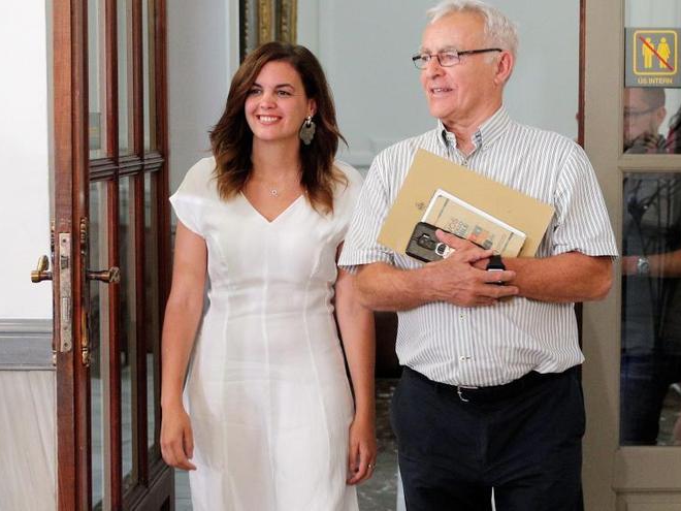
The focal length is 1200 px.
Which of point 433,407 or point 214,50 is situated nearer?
point 433,407

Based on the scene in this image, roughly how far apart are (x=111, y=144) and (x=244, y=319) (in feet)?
1.73

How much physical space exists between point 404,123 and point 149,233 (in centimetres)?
471

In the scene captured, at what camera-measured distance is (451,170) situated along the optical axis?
230cm

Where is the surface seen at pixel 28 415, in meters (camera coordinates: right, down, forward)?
(-0.74, 0.38, 2.89)

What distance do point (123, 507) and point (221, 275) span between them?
68 cm

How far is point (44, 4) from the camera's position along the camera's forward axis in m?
2.77

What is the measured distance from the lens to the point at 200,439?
279 centimetres

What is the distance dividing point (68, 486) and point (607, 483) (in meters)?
1.43

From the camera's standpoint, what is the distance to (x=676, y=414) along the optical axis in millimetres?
3153

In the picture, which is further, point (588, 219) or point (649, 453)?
point (649, 453)

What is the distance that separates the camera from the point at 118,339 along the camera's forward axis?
2.89m

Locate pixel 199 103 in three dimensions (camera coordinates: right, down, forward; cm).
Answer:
(-64, -69, 547)

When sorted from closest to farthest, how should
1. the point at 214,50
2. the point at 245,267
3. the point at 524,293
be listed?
the point at 524,293, the point at 245,267, the point at 214,50

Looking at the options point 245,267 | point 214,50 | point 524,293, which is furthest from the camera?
point 214,50

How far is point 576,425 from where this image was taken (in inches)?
93.3

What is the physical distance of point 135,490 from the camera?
3.17m

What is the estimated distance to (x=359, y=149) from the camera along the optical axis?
25.8 feet

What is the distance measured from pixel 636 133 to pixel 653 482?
3.00 ft

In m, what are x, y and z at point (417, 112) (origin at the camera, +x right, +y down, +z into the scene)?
(0.50, -0.94, 7.84)

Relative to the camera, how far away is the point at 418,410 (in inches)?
95.2

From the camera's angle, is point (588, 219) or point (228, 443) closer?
point (588, 219)

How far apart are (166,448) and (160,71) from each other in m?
1.12
